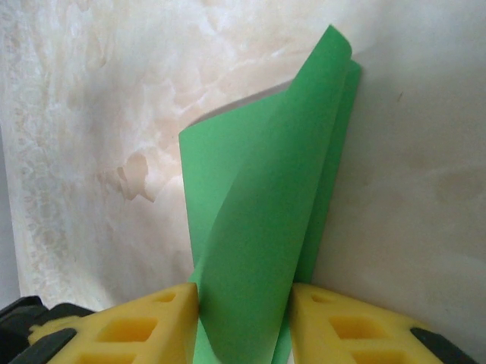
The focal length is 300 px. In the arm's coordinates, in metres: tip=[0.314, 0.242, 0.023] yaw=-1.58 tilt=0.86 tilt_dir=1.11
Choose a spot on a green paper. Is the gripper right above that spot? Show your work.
Green paper: pixel (255, 159)
Spot straight below the gripper: (245, 297)
Gap right in the image ≈ 0.012 m
Gap up in the image ≈ 0.043 m
Image right, in the arm's axes = (cos(yaw), sin(yaw)) = (cos(-1.58), sin(-1.58)) = (-0.009, -1.000)
Image up, in the arm's axes = (-sin(yaw), cos(yaw)) = (1.000, -0.009)
Move = gap right * image right + gap up * image up = 0.012 * (-0.009, -1.000) + 0.043 * (1.000, -0.009) = (0.043, -0.012) m
New position = tip + move = (0.314, 0.242) + (0.043, -0.012) = (0.357, 0.230) m
Length of the move = sqrt(0.043^2 + (-0.012)^2) = 0.045 m
Lined up (within 0.02 m)? 0.045 >= 0.02, so no
